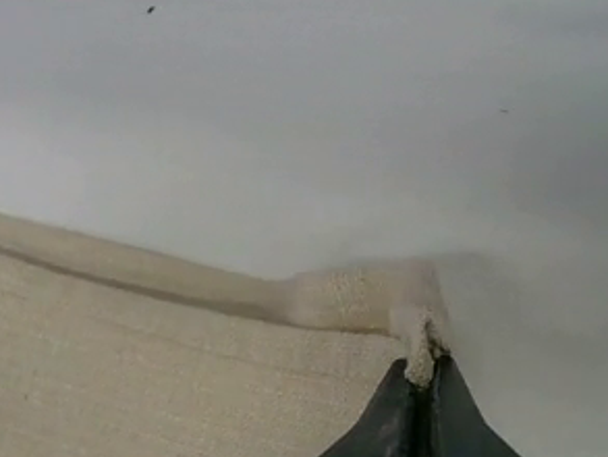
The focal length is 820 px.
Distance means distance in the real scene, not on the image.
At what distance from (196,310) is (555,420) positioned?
10.0cm

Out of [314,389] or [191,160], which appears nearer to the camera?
[314,389]

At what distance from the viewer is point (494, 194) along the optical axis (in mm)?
198

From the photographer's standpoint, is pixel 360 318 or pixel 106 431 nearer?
pixel 360 318

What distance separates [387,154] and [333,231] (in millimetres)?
25

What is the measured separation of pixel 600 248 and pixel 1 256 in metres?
0.179

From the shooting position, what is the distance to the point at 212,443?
20.6 cm

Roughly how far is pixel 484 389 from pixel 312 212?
0.068 metres

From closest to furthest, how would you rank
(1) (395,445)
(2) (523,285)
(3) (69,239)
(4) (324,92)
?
(1) (395,445) < (2) (523,285) < (4) (324,92) < (3) (69,239)

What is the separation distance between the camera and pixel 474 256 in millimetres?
194

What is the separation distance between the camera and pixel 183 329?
0.729ft

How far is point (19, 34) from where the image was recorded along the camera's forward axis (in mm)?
299

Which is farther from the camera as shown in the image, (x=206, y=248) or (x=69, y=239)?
(x=69, y=239)

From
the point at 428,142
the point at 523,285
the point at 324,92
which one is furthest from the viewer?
the point at 324,92

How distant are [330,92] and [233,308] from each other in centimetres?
6.6

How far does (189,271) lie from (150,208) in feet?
0.086

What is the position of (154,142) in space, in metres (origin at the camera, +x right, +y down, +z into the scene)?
(-0.043, -0.025, 0.253)

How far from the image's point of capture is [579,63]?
200mm

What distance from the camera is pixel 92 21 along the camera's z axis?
0.285 metres

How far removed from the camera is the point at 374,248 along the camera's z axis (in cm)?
20.7

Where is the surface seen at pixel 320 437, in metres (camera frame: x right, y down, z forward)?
(0.004, 0.050, 0.193)

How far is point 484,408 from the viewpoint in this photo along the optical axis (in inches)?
7.05

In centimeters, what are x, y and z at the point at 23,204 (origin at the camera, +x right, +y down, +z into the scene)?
(-8.5, -0.7, 26.7)
